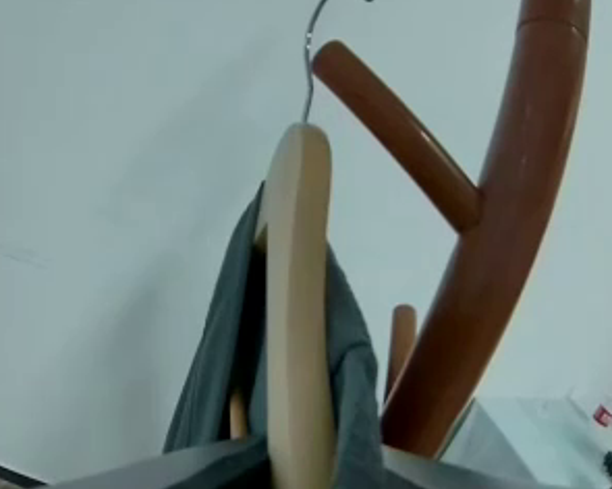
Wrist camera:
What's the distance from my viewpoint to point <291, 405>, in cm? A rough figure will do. The camera is 8 centimetres from point <291, 405>.
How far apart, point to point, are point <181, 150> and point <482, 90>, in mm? About 577 millimetres, straight-line.
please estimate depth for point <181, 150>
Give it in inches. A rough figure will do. 20 inches, roughly.
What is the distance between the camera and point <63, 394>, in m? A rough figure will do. About 0.53 metres.
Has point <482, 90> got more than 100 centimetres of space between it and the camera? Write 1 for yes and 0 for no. 0
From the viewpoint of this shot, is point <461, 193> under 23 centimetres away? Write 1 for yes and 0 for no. 1
